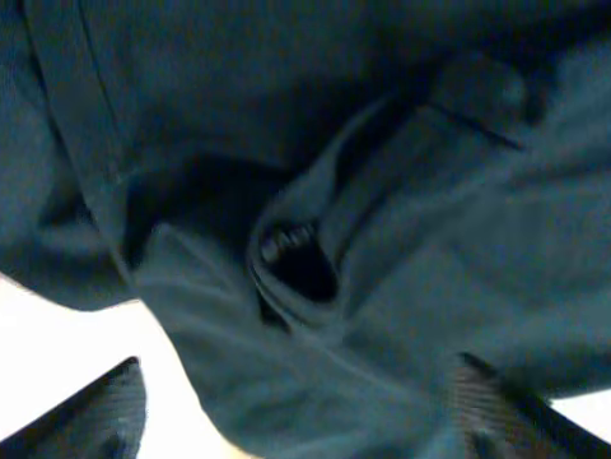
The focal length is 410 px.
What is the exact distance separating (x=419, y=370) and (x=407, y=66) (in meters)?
0.169

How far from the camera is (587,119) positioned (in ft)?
0.608

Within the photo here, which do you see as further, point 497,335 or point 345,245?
point 497,335

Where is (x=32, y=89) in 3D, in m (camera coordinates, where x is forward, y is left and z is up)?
(0.143, 0.096, 0.049)

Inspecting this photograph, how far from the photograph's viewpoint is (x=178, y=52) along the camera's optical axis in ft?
0.492

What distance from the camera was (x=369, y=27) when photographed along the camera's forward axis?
0.164 meters

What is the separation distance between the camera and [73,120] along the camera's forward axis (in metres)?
0.147

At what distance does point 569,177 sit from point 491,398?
16.6 centimetres

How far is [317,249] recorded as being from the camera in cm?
17.4

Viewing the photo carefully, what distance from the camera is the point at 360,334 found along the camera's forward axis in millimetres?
226

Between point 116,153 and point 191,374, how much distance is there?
0.427 ft

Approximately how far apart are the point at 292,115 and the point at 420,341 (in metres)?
0.148

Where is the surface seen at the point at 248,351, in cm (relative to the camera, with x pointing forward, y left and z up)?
(22.1, 3.0, -6.5)

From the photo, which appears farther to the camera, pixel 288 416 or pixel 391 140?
pixel 288 416

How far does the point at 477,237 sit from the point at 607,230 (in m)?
0.076

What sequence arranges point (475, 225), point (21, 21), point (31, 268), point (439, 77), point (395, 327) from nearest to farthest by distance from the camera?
point (21, 21) < point (439, 77) < point (31, 268) < point (475, 225) < point (395, 327)

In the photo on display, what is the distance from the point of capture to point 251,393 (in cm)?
23.5

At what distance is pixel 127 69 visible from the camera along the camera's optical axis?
0.146 meters

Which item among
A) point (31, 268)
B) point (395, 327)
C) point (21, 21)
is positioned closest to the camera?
point (21, 21)

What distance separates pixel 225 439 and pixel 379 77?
21.3 centimetres

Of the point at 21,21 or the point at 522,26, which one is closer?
the point at 21,21

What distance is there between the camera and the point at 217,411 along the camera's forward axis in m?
0.234

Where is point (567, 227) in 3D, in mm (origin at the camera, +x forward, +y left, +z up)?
(220, -140, 1)
